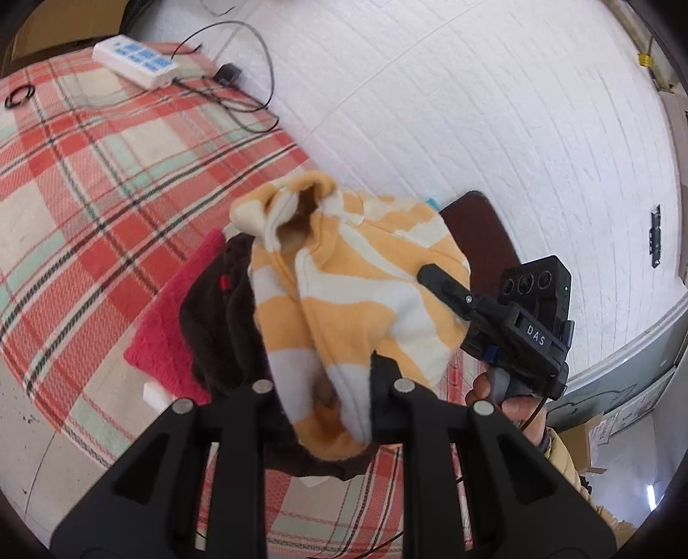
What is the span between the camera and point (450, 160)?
450 millimetres

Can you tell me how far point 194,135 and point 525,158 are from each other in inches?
24.68

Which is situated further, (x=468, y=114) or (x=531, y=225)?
(x=531, y=225)

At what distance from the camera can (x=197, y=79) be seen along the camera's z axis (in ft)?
1.291

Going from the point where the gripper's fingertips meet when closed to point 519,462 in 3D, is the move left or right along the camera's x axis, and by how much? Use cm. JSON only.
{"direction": "right", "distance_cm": 5.1}

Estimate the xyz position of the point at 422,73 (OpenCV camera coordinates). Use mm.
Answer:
(158, -354, 355)

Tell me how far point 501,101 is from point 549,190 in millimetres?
233

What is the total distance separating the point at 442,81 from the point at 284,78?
0.952 feet

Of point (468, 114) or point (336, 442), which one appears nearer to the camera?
point (336, 442)

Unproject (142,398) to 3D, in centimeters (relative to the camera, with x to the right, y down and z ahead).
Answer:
(-15.4, 10.1, 15.6)

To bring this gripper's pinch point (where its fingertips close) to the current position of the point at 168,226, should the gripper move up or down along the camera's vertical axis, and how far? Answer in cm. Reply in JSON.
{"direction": "up", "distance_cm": 8.7}

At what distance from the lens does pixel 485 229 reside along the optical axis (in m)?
0.510

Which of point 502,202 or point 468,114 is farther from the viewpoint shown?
point 502,202

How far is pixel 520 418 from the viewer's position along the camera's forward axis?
5.87 inches

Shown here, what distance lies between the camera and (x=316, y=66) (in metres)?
0.374

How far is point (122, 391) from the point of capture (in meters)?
0.145

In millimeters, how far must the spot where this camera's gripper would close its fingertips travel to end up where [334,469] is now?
141

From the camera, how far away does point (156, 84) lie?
1.077 ft

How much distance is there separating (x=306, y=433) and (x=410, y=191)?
1.674ft

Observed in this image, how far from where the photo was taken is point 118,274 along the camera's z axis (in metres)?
0.190

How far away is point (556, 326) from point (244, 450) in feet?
0.700

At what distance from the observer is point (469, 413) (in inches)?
2.60

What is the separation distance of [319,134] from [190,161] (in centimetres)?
24.9

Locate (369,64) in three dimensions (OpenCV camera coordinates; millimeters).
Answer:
(65, -368, 361)

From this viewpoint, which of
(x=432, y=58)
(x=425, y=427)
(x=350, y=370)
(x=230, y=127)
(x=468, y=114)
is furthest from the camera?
(x=230, y=127)

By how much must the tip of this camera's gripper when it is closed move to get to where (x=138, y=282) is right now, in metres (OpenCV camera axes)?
(-0.185, -0.026, 0.073)

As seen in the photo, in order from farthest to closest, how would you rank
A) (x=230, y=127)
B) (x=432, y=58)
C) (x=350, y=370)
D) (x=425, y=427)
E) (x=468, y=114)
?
(x=230, y=127) → (x=468, y=114) → (x=432, y=58) → (x=350, y=370) → (x=425, y=427)
